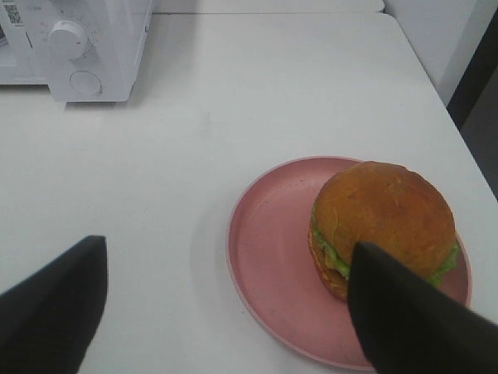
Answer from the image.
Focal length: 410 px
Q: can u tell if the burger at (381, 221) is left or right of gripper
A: right
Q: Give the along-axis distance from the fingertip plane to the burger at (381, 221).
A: 15.4cm
